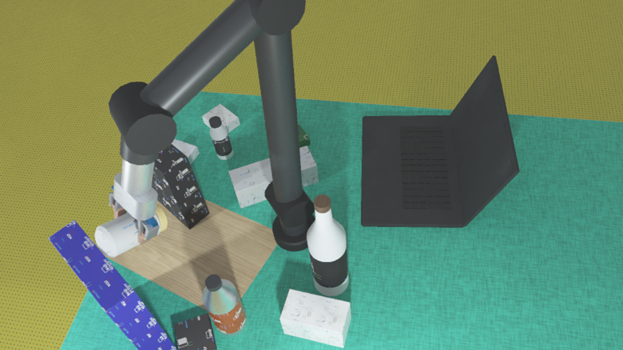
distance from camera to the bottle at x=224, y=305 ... 4 feet
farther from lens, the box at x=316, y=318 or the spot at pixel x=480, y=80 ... the spot at pixel x=480, y=80
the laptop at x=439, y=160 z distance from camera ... 5 feet
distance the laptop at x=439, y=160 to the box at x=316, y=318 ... 2 feet
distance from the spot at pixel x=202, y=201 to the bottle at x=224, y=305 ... 1 foot
